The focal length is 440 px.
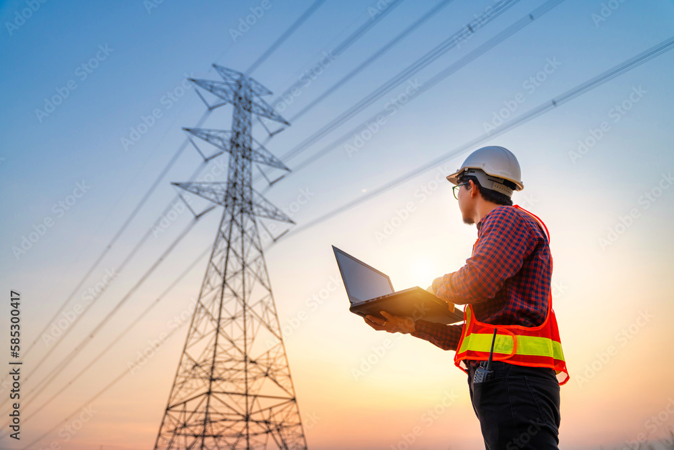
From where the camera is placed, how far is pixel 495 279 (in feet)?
7.25

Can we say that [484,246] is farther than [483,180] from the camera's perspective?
No

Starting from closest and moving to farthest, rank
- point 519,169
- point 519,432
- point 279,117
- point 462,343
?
point 519,432 < point 462,343 < point 519,169 < point 279,117

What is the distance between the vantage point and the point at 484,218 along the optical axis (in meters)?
2.51

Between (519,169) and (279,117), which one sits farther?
(279,117)

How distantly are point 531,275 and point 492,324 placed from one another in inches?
13.5

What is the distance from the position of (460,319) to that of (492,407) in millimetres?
864

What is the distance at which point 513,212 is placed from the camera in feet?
7.88

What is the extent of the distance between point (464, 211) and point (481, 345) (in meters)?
0.92

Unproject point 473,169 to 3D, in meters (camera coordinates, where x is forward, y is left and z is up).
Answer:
(2.89, -0.90, 0.36)

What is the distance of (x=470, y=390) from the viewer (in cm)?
243

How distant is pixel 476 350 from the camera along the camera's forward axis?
2.33m

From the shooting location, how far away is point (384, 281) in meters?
3.80

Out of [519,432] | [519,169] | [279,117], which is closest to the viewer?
[519,432]

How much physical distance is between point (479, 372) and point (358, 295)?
3.47ft

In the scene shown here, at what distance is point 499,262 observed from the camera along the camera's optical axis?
2229mm

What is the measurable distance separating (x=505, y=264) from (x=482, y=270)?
4.9 inches

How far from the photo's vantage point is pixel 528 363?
7.18ft

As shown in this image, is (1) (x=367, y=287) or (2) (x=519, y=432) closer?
(2) (x=519, y=432)

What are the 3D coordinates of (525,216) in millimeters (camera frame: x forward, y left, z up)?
(2451, -1049, 49)

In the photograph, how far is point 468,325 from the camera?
2.44 metres

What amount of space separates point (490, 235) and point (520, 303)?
392mm

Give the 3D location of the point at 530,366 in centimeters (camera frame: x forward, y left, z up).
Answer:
(220, -97, -71)
